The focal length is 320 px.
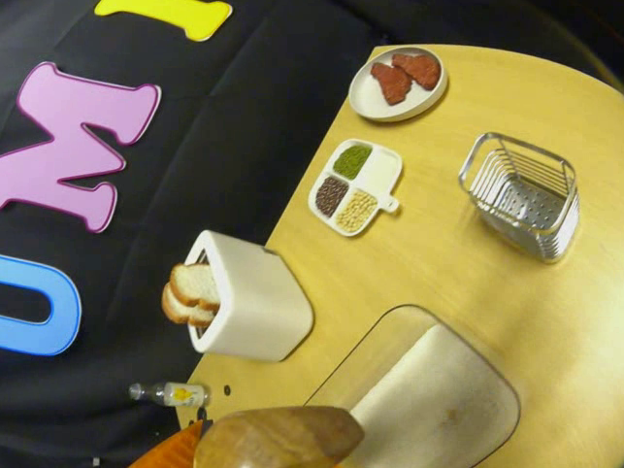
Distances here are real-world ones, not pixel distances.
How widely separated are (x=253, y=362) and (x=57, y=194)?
56.4cm

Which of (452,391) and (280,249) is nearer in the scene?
(452,391)

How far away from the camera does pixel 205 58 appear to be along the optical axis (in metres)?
0.559

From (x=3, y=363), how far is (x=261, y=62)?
1.114m

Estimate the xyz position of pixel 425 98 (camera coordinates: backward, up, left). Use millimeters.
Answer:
(-413, 238, -188)

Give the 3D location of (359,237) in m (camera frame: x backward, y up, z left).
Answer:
(-0.479, -0.004, -0.074)

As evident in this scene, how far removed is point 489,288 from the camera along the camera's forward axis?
0.308 meters

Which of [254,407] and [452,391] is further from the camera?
[254,407]

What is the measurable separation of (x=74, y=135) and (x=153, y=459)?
648 mm

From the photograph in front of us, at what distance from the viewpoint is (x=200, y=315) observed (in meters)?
0.393

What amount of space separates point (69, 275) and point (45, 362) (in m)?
0.318

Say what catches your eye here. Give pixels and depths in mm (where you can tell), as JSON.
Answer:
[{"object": "small bottle", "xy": [172, 395], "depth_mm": 517}, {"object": "wire basket", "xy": [521, 194]}, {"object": "clear rice tray", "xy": [429, 395]}]

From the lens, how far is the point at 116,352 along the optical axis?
0.619 metres

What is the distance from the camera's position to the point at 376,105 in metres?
0.535

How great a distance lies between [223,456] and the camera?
0.233 ft

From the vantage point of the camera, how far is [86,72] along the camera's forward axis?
0.430m

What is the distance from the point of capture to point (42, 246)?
475 mm

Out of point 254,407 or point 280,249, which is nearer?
point 254,407
